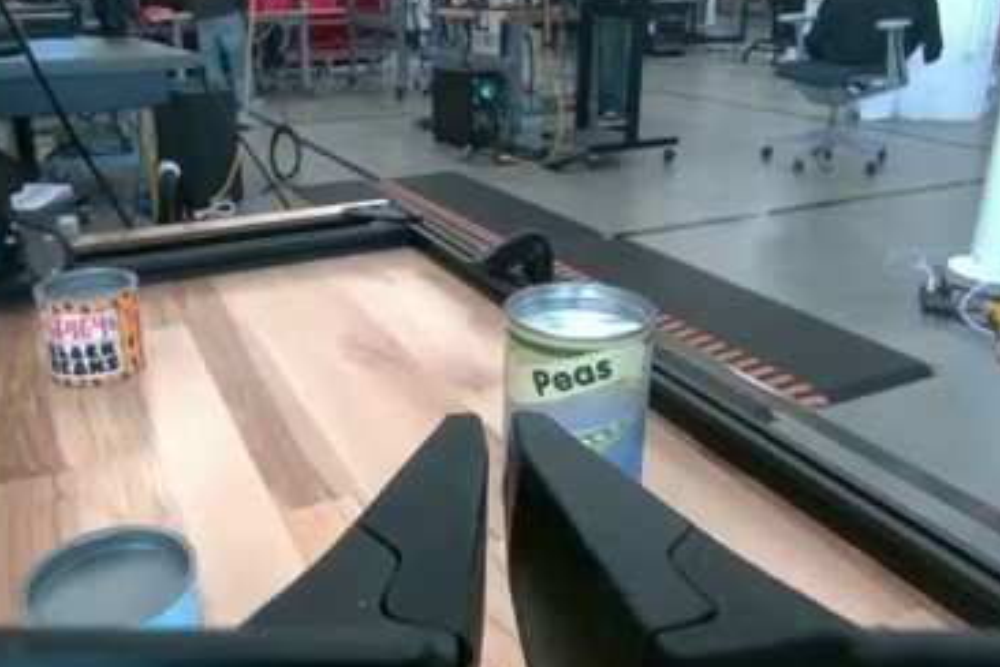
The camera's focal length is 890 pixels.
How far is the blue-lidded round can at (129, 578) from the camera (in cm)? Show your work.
Physical span ≈ 6.5 cm
Endpoints: (28, 578), (195, 578)
Span in the image = 195 - 28 = 167 px
Distance from the camera = focal length * physical span / span in the image = 890 * 6.5 / 167 = 34.6 cm
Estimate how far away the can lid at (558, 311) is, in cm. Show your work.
Physical span ≈ 6.6 cm
Endpoints: (506, 311), (654, 311)
Span in the image = 654 - 506 = 148 px
Distance from the camera = focal length * physical span / span in the image = 890 * 6.6 / 148 = 39.7 cm
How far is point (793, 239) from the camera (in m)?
3.521
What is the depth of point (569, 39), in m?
4.790
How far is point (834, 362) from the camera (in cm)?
248.6
